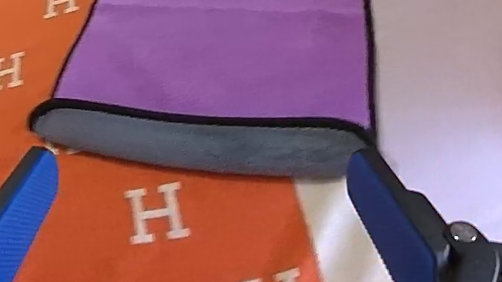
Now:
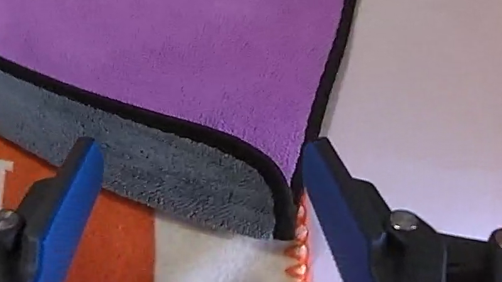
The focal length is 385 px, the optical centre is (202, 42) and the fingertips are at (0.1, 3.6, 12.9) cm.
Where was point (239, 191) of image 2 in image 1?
[345, 149]
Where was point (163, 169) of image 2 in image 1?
[298, 149]
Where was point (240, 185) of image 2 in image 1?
[345, 145]
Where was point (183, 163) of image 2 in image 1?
[308, 142]
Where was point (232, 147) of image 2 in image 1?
[333, 124]
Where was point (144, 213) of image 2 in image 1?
[285, 182]
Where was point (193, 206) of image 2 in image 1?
[321, 165]
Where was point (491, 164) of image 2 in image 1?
[483, 100]
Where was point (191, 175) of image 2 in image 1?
[316, 147]
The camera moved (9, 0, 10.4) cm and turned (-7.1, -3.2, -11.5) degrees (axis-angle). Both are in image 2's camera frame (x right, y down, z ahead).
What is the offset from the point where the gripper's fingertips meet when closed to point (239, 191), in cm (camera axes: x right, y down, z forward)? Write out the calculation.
Same point in image 1: (345, 149)
Lens distortion: too large to triangulate
Depth by eye ~ 16.2 cm
Right of the camera ~ 1.6 cm
Down from the camera ~ 6.7 cm
Offset = (right, down, depth) - fingertips = (1.6, 6.7, 16.2) - (0.1, 3.6, 12.9) = (1.5, 3.1, 3.3) cm
Between the fingers? no
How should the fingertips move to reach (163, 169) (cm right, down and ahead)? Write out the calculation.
Same point in image 1: (298, 149)
Lens distortion: small
Corrected for the turn = (298, 149) rotated by (7.1, 3.2, 11.5) degrees = (300, 119)
Disparity in x = 300 - 163 = 137 px
Pixels from centre = 300 - 202 = 98 px
Depth = (focal length * move right - pixels from centre * move ahead) / disparity = (385 * 9 - 98 * 10.4) / 137 = (3465 - 1019.2) / 137 = 2445.8 / 137 = 17.9 cm
Right of the camera ~ -1.9 cm
Down from the camera ~ 6.1 cm
Offset = (right, down, depth) - fingertips = (-1.9, 6.1, 17.9) - (0.1, 3.6, 12.9) = (-2.0, 2.5, 5.0) cm
Between the fingers? no
